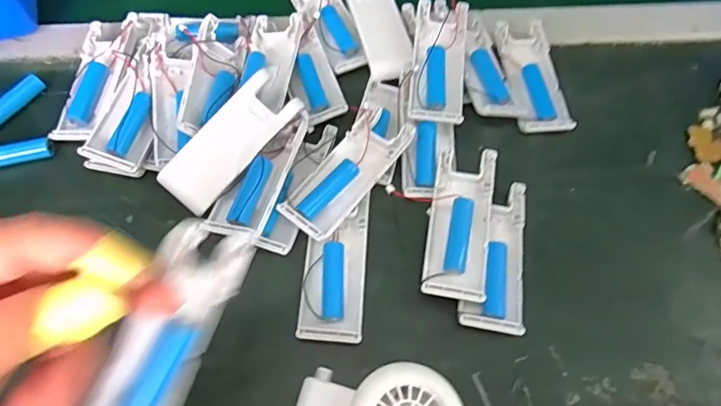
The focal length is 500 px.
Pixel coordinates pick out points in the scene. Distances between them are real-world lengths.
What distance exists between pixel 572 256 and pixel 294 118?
212mm

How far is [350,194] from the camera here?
0.344 meters

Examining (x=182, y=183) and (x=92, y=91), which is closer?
(x=182, y=183)

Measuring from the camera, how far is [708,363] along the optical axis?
1.081 feet

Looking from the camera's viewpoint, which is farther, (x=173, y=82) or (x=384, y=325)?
(x=173, y=82)

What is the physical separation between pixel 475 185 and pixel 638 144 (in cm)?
14.6

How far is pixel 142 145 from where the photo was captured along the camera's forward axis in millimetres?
350

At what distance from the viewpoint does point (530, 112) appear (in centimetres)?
38.8

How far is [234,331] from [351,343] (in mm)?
73

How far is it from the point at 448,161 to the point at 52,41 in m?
0.343

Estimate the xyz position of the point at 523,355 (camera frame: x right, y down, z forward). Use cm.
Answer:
(10.0, 9.4, 32.0)

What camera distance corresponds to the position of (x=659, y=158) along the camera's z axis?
393 mm

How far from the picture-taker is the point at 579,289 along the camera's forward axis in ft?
1.115

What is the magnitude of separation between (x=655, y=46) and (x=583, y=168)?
0.517 feet

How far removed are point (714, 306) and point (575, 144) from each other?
140 millimetres

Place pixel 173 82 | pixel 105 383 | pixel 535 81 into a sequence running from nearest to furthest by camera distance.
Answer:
pixel 105 383
pixel 173 82
pixel 535 81

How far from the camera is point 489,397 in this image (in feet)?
1.018

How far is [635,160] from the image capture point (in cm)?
38.7

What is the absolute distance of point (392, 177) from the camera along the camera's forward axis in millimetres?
367

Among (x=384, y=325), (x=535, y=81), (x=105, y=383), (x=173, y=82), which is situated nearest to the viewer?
(x=105, y=383)

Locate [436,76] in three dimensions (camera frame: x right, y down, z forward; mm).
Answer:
(56, -94, 369)

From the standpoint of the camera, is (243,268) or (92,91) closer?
(243,268)

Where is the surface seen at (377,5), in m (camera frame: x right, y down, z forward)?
(0.014, -0.167, 0.416)
